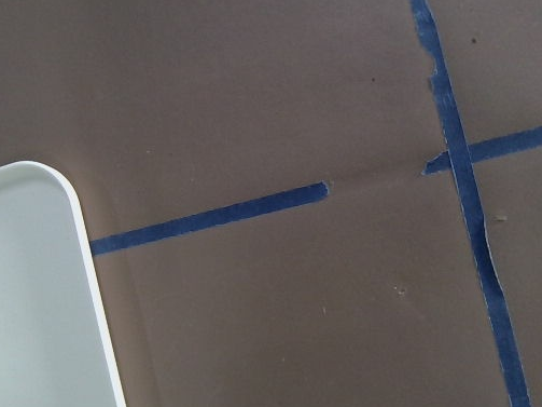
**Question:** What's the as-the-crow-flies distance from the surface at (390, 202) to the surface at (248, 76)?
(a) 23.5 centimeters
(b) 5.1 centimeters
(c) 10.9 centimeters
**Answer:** (c) 10.9 centimeters

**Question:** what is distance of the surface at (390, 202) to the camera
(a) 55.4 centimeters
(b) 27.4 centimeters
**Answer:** (b) 27.4 centimeters

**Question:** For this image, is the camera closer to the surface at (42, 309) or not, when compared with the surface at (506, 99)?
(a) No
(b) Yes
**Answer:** (a) No

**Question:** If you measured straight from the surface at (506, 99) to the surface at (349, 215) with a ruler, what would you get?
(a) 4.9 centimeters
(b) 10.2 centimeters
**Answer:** (b) 10.2 centimeters

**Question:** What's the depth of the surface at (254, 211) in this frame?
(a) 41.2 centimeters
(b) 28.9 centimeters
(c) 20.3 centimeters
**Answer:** (b) 28.9 centimeters

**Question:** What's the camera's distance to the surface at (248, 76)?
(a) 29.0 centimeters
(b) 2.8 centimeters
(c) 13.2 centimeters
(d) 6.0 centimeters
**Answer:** (a) 29.0 centimeters

